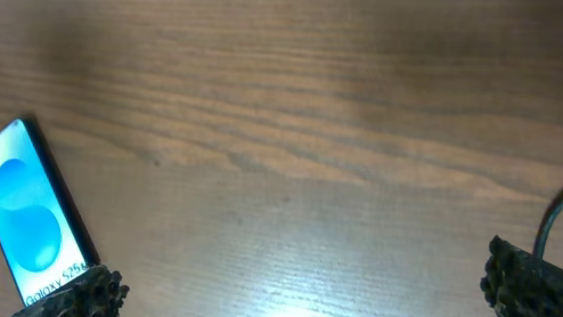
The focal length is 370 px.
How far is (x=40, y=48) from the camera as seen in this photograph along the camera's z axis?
33.7 cm

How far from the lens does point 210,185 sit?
11.05 inches

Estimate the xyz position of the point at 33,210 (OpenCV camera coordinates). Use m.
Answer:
(-0.208, 0.044, 0.312)

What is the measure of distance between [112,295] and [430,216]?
198 mm

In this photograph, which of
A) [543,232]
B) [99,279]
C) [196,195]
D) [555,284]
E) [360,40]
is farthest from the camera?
[196,195]

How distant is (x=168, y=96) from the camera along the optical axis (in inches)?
11.67

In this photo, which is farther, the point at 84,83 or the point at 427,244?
the point at 84,83

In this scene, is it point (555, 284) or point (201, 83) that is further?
point (201, 83)

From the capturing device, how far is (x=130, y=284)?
29.3 cm

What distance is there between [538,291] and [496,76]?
0.651ft

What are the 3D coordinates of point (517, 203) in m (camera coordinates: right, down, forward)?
(0.145, 0.028, 0.224)

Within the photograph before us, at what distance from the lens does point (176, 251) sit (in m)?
0.284

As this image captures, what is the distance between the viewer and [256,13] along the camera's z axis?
281mm

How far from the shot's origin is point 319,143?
0.260m

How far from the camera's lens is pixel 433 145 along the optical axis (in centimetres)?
24.0

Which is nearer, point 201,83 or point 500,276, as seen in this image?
point 500,276

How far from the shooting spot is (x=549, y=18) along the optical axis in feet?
0.743

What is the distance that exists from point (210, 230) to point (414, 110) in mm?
169

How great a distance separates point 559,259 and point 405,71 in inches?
5.82

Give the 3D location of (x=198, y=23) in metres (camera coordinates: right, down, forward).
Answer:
(-0.066, -0.108, 0.294)

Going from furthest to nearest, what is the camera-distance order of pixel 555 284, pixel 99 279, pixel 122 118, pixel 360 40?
pixel 122 118, pixel 360 40, pixel 99 279, pixel 555 284

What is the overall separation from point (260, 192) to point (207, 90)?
0.089 meters

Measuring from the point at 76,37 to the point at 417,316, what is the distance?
35.1cm
